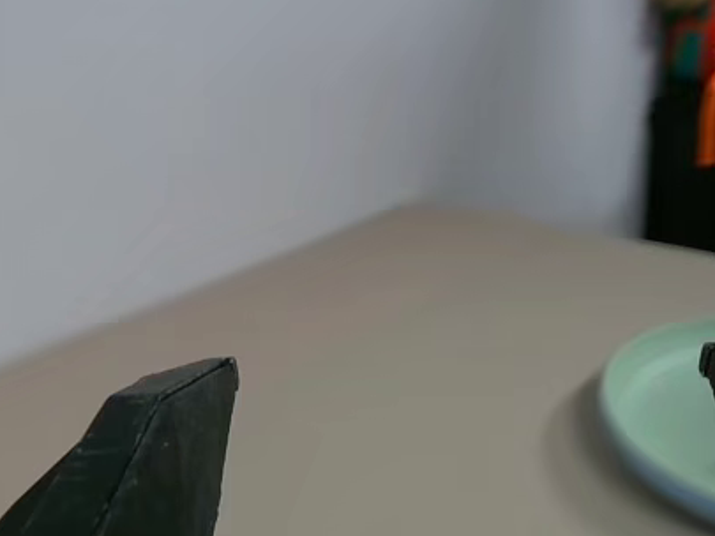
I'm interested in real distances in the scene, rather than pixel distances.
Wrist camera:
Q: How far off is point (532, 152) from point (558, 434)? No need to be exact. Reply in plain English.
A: distance from point (558, 434) to point (532, 152) is roughly 617 millimeters
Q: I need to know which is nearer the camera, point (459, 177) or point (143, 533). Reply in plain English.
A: In this photo, of point (459, 177) and point (143, 533), the one closer to the camera is point (143, 533).
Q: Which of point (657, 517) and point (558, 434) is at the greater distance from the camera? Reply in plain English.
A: Looking at point (657, 517) and point (558, 434), the one further back is point (558, 434).
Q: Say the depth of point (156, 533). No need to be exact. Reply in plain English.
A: In camera coordinates, point (156, 533) has a depth of 72 millimeters.
